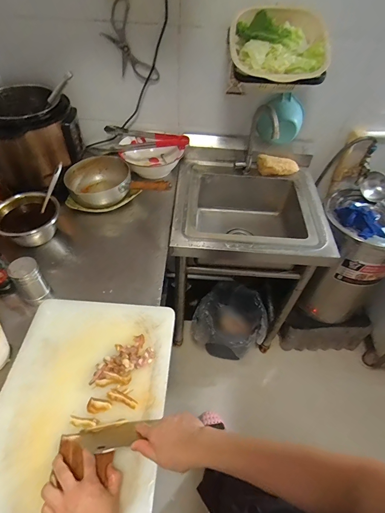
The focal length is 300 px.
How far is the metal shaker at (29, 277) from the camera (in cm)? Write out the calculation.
Opposite edges: (17, 258), (40, 301)
Real span ≈ 11.5 cm
Span in pixels = √((40 - 17)² + (301 - 258)²) = 49 px
Distance = focal length × real span / span in pixels = 300 × 11.5 / 49 = 70.4 cm
